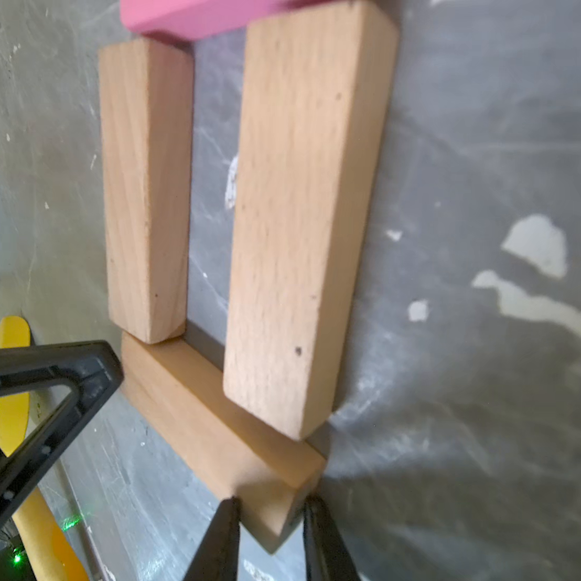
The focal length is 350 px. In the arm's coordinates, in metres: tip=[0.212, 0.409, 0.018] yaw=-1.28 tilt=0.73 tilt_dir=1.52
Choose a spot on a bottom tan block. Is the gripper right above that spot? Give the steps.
Bottom tan block: pixel (248, 463)
Spot straight below the gripper: (266, 517)
Gap right in the image ≈ -0.002 m
Gap up in the image ≈ 0.017 m
Image right, in the arm's axes = (cos(yaw), sin(yaw)) = (cos(-1.28), sin(-1.28)) = (0.287, -0.958)
Image up, in the arm's axes = (-sin(yaw), cos(yaw)) = (0.958, 0.287)
Move = gap right × image right + gap up × image up = -0.002 × (0.287, -0.958) + 0.017 × (0.958, 0.287) = (0.016, 0.007) m
Goal = tip + move = (0.212, 0.409) + (0.016, 0.007) = (0.228, 0.416) m
Distance to move = √(0.016² + 0.007²) = 0.017 m
Lined up (within 0.02 m)? 0.017 < 0.02, so yes
